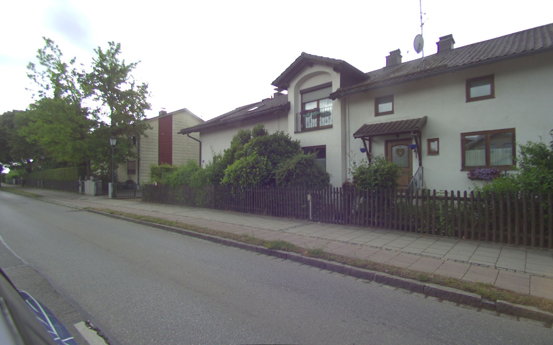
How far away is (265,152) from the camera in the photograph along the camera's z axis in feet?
39.3

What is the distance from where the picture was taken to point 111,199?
19479mm

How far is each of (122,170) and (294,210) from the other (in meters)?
27.3

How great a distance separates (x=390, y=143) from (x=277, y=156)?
181 inches

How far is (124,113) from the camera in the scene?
89.8 ft

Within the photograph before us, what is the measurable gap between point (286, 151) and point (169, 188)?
21.2 feet

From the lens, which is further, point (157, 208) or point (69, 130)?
point (69, 130)

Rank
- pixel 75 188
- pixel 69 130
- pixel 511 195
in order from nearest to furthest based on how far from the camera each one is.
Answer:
1. pixel 511 195
2. pixel 69 130
3. pixel 75 188

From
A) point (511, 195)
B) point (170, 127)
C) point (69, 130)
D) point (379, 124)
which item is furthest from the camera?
point (170, 127)

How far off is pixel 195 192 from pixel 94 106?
17890mm

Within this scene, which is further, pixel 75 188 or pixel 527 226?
pixel 75 188

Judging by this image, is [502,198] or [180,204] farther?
[180,204]

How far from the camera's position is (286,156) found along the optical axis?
12.1 m

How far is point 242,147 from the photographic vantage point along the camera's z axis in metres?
12.3

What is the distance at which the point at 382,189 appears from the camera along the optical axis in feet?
23.5

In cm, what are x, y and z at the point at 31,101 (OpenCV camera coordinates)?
(-1953, -558, 2334)

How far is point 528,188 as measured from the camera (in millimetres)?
5540

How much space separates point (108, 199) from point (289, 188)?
627 inches

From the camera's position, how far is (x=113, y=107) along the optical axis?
27249mm

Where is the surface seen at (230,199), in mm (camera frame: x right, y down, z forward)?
(-1655, 1110, 11484)

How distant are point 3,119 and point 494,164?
66.7 meters

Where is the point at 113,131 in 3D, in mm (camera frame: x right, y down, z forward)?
(-14120, -3484, 25476)

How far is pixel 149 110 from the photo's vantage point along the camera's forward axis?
1064 inches
